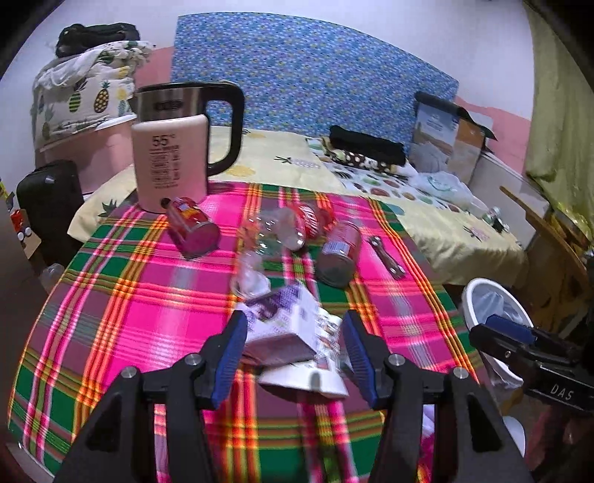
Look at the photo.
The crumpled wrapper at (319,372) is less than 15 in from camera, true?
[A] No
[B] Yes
B
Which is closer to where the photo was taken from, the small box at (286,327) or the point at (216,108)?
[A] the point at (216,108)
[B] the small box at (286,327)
B
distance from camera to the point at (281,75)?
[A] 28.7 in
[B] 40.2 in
B
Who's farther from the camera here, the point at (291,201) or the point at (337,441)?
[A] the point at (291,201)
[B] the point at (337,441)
A
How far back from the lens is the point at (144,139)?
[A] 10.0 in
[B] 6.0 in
A
